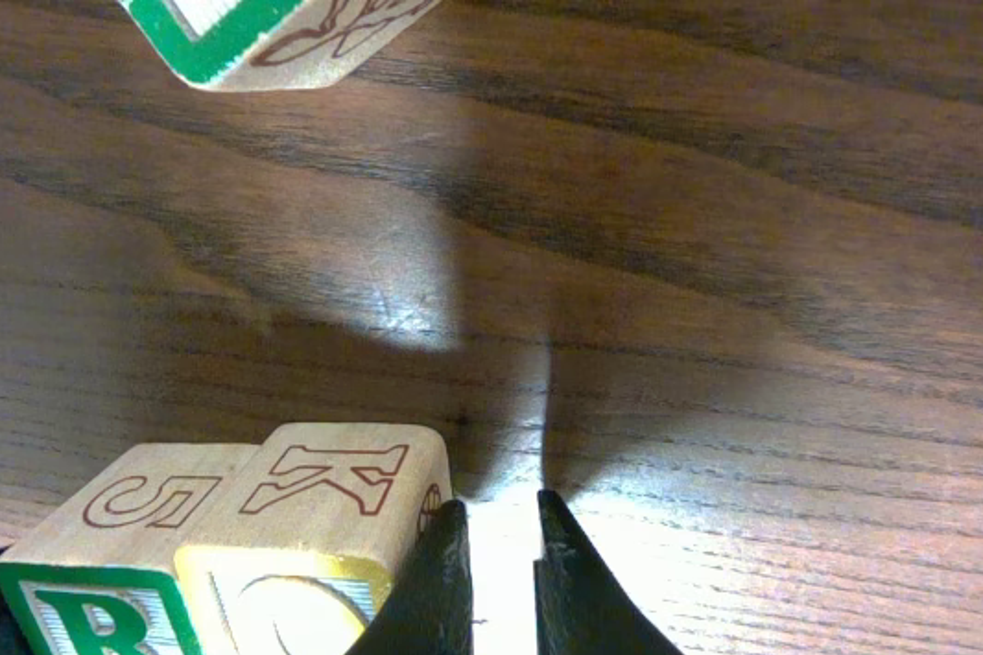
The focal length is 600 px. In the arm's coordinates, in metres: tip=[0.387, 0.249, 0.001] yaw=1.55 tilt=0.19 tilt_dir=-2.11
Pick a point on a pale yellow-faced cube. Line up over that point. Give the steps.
Pale yellow-faced cube: pixel (292, 556)
Spot straight below the gripper: (489, 513)
Error right in the picture ≈ -0.020 m
Error up in the picture ≈ 0.013 m (measured in the arm's xy plane; from this camera angle, the point appears below the landing spot)
Picture right, in the arm's axes = (cos(yaw), sin(yaw)) = (cos(1.55), sin(1.55)) = (0.021, 1.000)
Picture up, in the arm's axes = (-sin(yaw), cos(yaw)) = (-1.000, 0.021)
Move = error right × picture right + error up × picture up = -0.020 × (0.021, 1.000) + 0.013 × (-1.000, 0.021) = (-0.013, -0.020) m
Target = tip + move = (0.387, 0.249) + (-0.013, -0.020) = (0.374, 0.229) m
Length of the move = √((-0.013)² + (-0.020)²) = 0.024 m
Lined up before moving (within 0.02 m)? 0.024 ≥ 0.02, so no
